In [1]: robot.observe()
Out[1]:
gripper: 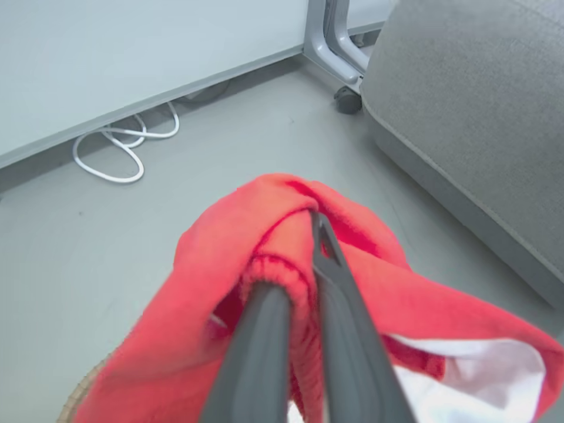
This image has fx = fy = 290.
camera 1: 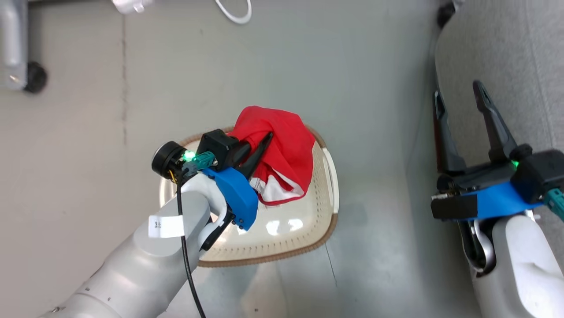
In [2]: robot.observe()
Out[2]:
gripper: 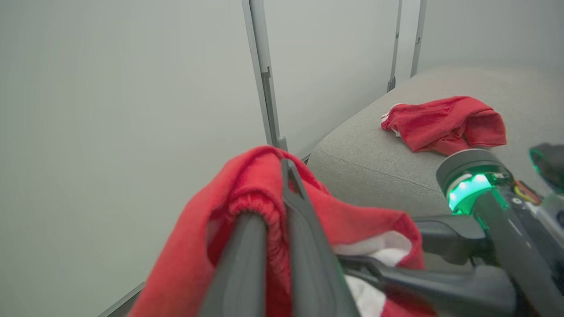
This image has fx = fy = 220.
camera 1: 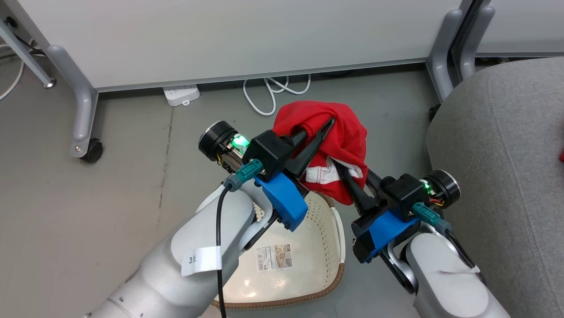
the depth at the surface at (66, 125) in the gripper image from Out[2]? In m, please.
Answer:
0.384
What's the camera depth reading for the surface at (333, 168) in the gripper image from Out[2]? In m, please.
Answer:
0.495
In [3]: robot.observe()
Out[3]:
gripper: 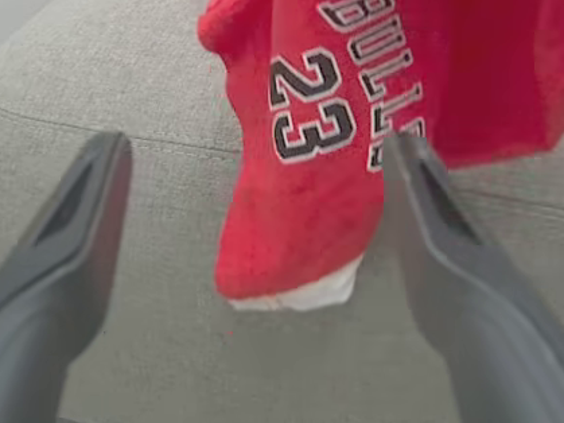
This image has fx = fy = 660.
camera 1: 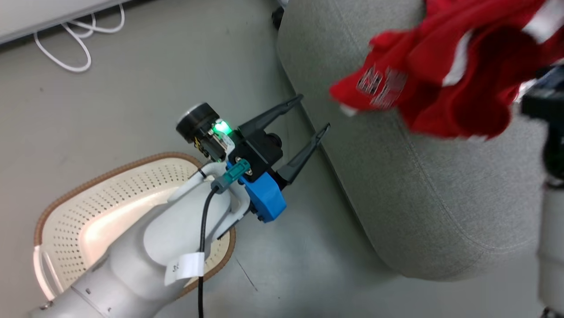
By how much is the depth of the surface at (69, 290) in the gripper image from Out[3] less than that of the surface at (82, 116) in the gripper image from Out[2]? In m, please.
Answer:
0.315
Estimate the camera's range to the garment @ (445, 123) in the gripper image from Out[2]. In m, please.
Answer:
0.378
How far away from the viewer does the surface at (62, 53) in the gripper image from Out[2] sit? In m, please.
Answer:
0.353
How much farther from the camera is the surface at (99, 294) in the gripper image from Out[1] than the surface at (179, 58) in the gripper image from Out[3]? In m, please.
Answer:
0.085
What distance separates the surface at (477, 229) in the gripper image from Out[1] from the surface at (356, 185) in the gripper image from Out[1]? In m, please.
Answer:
0.218
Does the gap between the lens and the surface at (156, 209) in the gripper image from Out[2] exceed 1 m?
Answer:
no
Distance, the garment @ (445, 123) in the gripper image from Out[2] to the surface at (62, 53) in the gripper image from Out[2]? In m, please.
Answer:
0.682
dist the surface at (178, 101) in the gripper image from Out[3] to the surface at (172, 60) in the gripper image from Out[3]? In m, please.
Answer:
0.030
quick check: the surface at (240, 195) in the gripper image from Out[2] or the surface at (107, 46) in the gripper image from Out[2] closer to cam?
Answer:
surface at (240, 195) in the gripper image from Out[2]
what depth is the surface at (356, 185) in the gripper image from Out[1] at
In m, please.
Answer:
0.547
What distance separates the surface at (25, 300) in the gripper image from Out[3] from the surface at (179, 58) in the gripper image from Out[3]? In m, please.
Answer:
0.285
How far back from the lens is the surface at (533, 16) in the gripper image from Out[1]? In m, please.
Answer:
0.256
